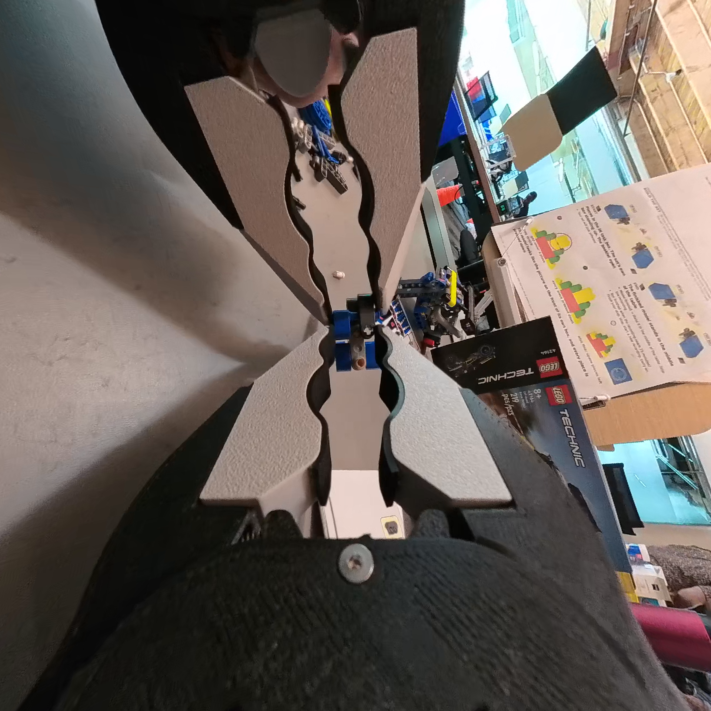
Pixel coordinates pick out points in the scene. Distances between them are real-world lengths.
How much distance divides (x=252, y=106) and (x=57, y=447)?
124 mm

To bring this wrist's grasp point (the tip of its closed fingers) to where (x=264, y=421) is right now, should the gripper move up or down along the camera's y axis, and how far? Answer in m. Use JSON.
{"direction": "down", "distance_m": 0.032}

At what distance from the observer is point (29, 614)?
0.275ft

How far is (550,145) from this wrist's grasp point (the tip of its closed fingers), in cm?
208.2

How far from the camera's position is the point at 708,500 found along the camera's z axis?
4.964 meters

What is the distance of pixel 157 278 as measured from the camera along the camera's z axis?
0.136 meters

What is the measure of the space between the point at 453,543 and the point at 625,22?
7795mm

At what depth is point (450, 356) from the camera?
380mm

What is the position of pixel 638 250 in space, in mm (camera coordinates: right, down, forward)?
(401, -149, 422)

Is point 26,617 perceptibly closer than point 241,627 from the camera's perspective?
No

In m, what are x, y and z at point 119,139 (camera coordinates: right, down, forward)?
(-0.109, -0.100, 0.137)

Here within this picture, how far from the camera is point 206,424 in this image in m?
0.080

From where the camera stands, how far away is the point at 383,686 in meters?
0.038

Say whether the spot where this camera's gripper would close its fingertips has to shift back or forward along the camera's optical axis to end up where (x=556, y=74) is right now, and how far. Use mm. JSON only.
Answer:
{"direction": "forward", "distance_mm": 4184}

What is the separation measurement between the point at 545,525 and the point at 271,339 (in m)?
0.158

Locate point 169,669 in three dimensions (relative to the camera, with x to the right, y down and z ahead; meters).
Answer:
(-0.024, 0.041, 0.039)

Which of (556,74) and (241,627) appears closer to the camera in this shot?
(241,627)

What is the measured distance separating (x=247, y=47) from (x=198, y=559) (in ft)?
0.409

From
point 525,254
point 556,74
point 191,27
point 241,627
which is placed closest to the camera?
point 241,627

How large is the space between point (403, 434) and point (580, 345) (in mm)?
444

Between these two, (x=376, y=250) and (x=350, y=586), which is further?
(x=376, y=250)

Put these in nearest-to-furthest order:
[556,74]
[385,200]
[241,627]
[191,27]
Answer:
[241,627], [191,27], [385,200], [556,74]

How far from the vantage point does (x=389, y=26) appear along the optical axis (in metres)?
0.083

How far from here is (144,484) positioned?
0.113 meters

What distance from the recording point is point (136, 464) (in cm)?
11.3

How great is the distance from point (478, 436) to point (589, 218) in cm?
52.9

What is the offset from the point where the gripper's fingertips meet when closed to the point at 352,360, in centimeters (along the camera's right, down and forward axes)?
(-0.2, 1.7, 0.3)
